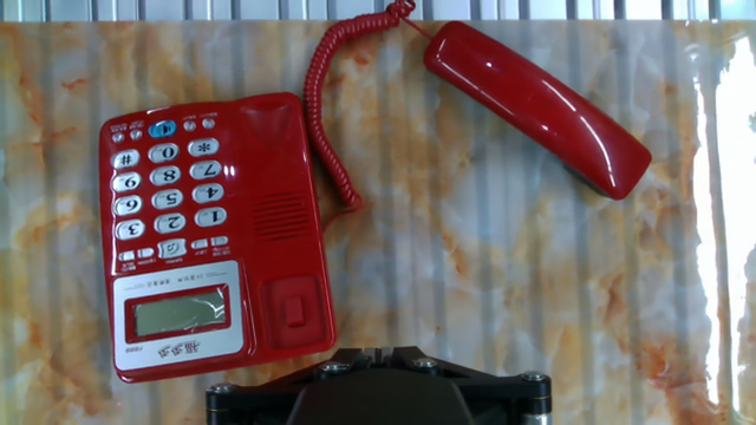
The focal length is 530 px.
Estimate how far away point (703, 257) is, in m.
0.45
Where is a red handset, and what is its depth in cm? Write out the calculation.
Pixel: (528, 98)
Endpoints: (437, 34), (640, 178)
Apparent size = sqrt((640 - 437)^2 + (178 - 34)^2) = 249 px
Real size: about 19.4 cm
Distance from the camera = focal length * real size / apparent size = 530 * 19.4 / 249 = 41.3 cm
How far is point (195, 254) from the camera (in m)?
0.40
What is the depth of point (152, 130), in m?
0.42
